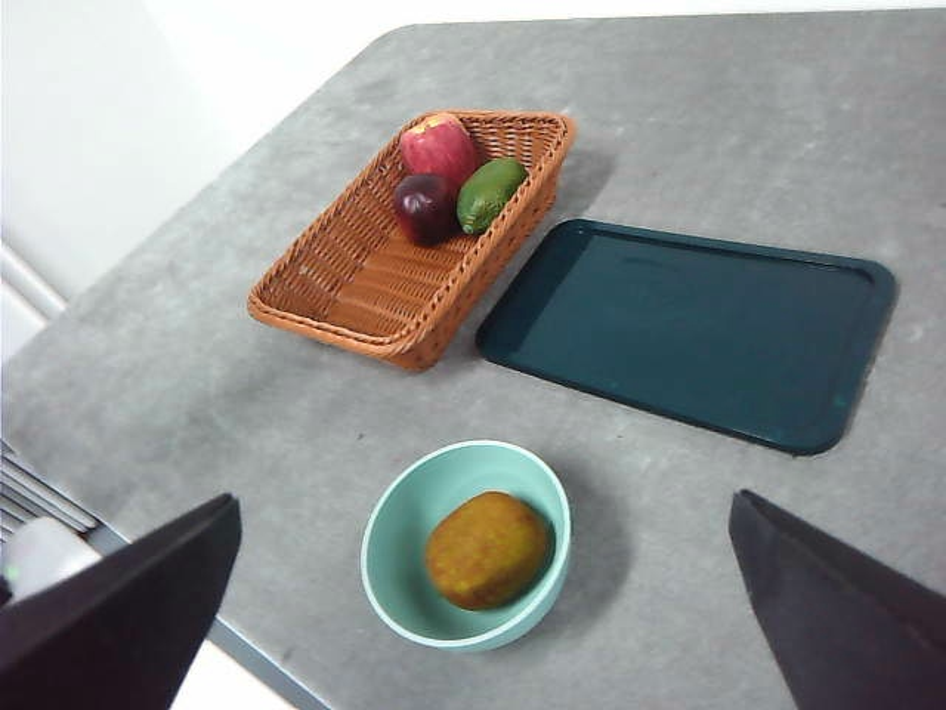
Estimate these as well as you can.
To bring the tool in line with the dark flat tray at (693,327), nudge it right.
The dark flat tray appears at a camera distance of 47.5 cm.
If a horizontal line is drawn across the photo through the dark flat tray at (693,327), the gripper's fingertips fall below it.
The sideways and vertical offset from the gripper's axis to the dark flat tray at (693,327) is 14.9 cm right and 8.3 cm down.
